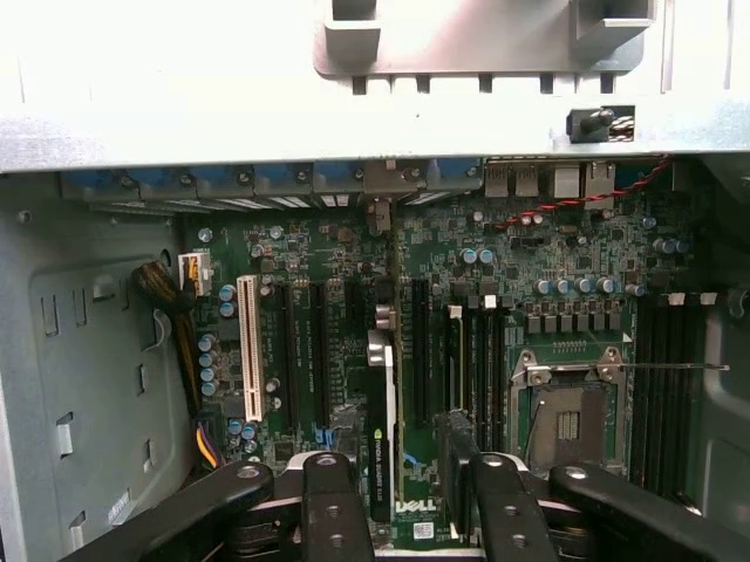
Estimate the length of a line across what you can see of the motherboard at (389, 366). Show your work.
Physical size ≈ 27.4 cm
Opposite edges: (202, 392), (637, 332)
Size in the image = √((637 − 202)² + (392 − 332)²) = 439 px
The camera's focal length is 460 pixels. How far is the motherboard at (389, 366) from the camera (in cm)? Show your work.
Depth = focal length × physical size / size in the image = 460 × 27.4 / 439 = 28.7 cm
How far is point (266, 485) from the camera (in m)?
0.095
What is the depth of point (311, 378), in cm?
28.5
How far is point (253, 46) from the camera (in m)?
0.279
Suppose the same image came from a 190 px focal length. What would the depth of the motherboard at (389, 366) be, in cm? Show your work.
Depth = focal length × physical size / size in the image = 190 × 27.4 / 439 = 11.9 cm
